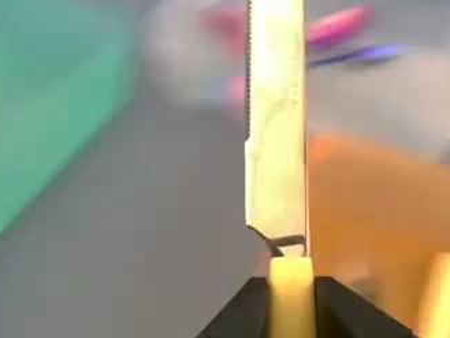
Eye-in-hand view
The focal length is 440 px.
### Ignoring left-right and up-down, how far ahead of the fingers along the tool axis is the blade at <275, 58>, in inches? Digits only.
1.0

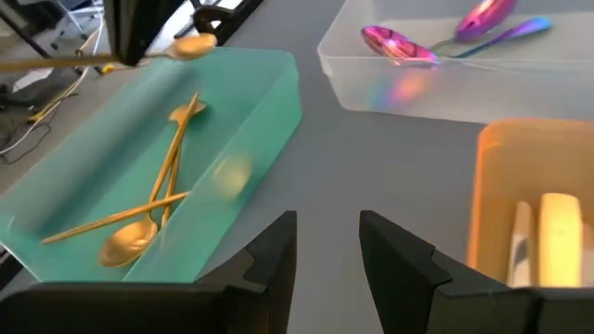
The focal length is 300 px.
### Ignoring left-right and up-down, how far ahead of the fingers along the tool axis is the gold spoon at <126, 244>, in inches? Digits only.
4.9

